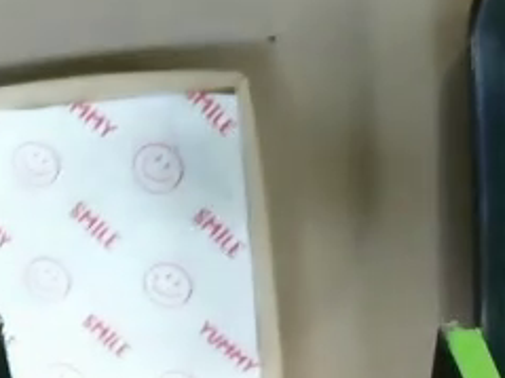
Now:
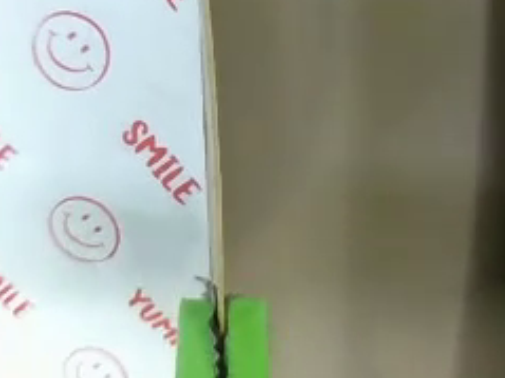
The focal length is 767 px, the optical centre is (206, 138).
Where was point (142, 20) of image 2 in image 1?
[204, 145]
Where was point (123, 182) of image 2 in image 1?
[194, 249]
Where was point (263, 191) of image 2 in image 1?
[295, 257]
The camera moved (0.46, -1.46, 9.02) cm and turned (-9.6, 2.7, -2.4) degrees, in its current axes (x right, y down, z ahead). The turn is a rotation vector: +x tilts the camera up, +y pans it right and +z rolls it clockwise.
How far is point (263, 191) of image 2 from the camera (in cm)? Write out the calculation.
In image 1: (295, 257)
Lens distortion: small
Corrected for the turn = (295, 257) rotated by (9.6, -2.7, 2.4) degrees = (255, 130)
Shift in y = 130 − 191 = -61 px
Pixels from centre = 130 − 138 = -8 px
Depth = (focal length × move down − pixels from centre × move ahead) / shift = (767 × (-1.46) − (-8) × 9.02) / (-61) = (-1119.82 − (-72.16)) / (-61) = -1047.66 / (-61) = 17.2 cm
